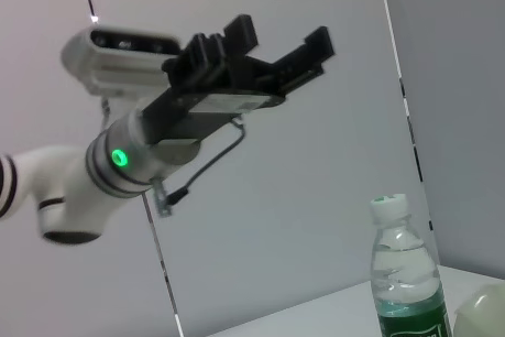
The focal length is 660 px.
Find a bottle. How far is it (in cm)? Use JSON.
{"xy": [407, 287], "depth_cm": 54.8}
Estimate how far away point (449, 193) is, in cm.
95.9
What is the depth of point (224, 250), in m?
0.932
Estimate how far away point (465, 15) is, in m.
0.808
